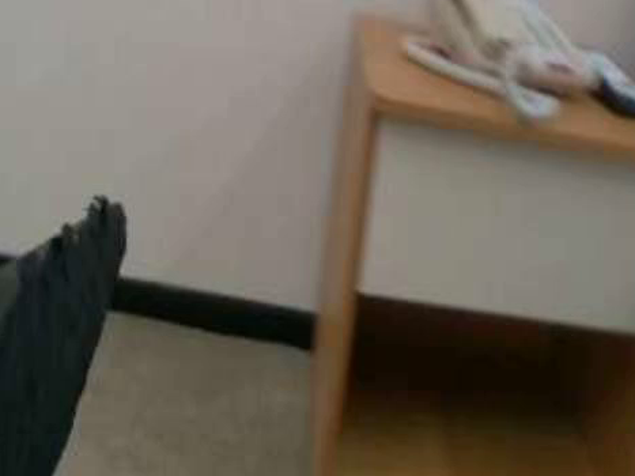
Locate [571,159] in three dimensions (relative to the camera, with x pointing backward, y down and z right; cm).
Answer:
(-63.0, -5.8, 24.6)

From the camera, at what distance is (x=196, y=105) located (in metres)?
0.989

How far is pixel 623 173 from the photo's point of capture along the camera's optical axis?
632 millimetres

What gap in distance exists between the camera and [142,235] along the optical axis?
107.1cm

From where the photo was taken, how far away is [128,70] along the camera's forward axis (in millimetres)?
976

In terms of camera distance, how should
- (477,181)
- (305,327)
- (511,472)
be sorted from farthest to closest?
(305,327), (511,472), (477,181)

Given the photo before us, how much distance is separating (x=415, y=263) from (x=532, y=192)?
12.7cm

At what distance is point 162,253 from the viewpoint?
1080 mm

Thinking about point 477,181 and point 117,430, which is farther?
point 117,430

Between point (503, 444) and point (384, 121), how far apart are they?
42.9 centimetres

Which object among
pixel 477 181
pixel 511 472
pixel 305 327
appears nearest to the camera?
pixel 477 181

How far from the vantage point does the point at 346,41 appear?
945mm

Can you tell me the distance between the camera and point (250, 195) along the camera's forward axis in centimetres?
103.6

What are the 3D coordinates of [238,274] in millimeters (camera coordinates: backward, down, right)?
(-1085, 42, -127)

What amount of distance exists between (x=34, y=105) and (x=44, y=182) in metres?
0.095

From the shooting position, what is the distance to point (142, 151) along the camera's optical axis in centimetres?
102.0

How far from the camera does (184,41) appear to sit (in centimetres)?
95.7

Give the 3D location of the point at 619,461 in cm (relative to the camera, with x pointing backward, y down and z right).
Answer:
(-82.3, 21.1, 38.2)

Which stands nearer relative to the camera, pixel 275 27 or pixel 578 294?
pixel 578 294

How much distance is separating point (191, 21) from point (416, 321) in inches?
18.67

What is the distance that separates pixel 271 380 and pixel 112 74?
417 millimetres

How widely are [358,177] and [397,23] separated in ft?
1.032

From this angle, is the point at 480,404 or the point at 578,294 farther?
the point at 480,404
